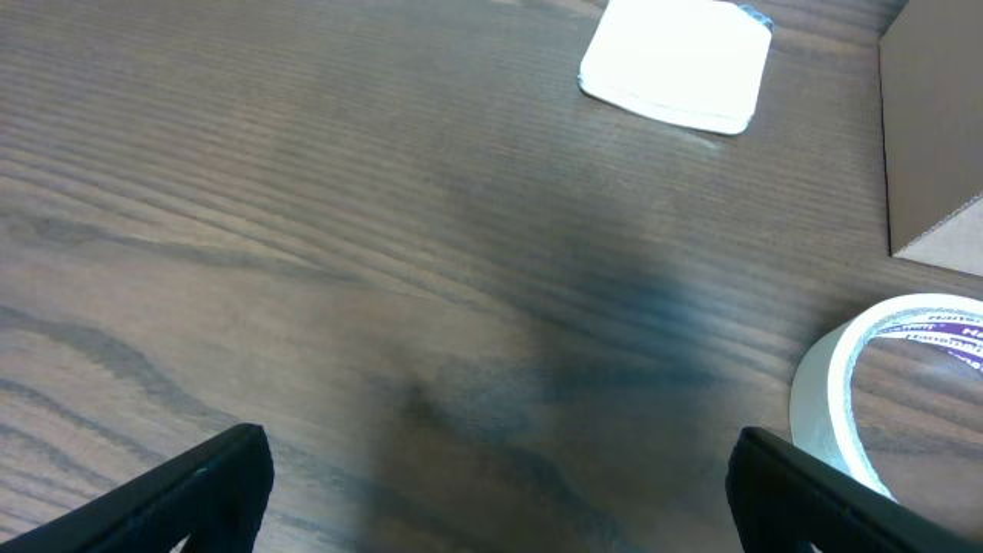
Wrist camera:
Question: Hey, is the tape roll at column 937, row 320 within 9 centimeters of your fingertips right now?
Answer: no

